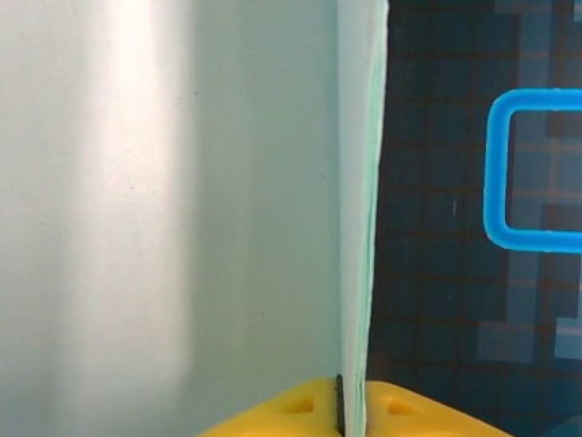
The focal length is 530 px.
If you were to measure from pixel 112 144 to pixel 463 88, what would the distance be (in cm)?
32.6

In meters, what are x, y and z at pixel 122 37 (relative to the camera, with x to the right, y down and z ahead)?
(-0.057, -0.062, 0.185)

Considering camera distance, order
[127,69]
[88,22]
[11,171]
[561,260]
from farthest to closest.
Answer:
1. [561,260]
2. [127,69]
3. [88,22]
4. [11,171]

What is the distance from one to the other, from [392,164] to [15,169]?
34.0 cm

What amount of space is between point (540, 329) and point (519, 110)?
0.598ft

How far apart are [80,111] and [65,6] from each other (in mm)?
30

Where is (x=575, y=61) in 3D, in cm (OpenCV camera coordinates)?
(22.9, -12.6, 40.1)

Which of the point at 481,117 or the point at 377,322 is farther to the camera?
the point at 377,322

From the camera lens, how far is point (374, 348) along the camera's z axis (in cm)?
45.8

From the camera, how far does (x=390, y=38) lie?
0.439 metres

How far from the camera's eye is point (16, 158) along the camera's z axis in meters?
0.146

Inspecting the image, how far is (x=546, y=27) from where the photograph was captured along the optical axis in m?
0.406

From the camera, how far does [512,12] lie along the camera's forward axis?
41.2 centimetres

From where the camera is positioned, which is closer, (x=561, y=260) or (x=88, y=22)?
(x=88, y=22)

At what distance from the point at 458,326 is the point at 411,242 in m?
0.082

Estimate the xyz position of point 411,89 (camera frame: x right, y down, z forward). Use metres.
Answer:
(0.102, -0.108, 0.437)

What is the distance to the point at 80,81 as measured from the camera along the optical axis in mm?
167

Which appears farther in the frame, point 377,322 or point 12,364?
point 377,322

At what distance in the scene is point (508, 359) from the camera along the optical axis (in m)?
0.429

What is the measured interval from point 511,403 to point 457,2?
34.0 centimetres

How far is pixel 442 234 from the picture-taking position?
0.438 metres

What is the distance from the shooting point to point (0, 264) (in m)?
0.143

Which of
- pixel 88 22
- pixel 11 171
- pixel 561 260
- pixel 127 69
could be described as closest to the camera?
pixel 11 171
